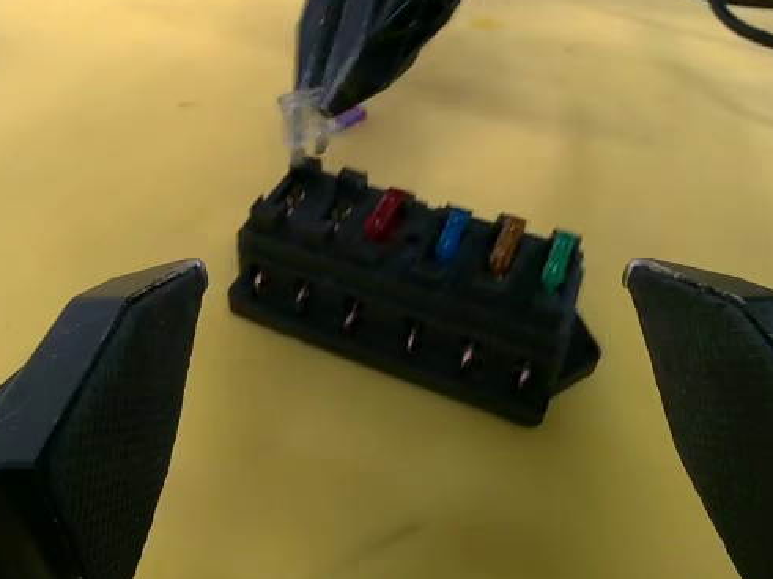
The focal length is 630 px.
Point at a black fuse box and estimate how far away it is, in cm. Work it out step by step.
Pixel: (343, 272)
Endpoints: (249, 216), (599, 350)
Size in pixels = √((599 - 249)² + (350 - 216)²) = 375 px
Physical size ≈ 10.6 cm
Distance = focal length · physical size / size in pixels = 630 · 10.6 / 375 = 17.8 cm
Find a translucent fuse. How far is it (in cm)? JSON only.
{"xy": [501, 257], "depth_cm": 16.1}
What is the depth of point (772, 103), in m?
0.299
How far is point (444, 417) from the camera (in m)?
0.172
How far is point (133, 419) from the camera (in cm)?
7.4
